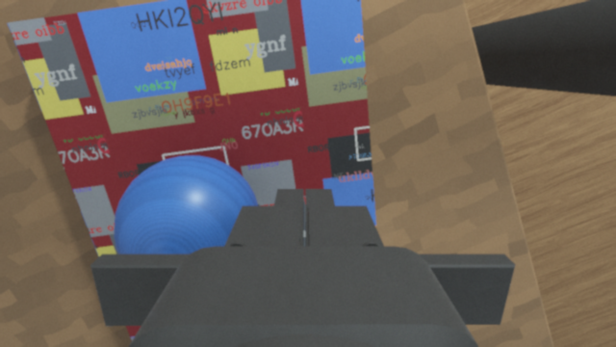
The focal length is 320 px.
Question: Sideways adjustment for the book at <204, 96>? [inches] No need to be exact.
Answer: left 2 in

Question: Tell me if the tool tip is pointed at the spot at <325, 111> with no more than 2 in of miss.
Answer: yes

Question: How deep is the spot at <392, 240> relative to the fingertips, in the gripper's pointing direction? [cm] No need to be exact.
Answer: 5 cm

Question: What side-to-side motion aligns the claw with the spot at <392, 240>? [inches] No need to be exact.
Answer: right 2 in

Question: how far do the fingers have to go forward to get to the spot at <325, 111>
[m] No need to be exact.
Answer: 0.03 m

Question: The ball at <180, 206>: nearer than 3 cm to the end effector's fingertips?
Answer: no

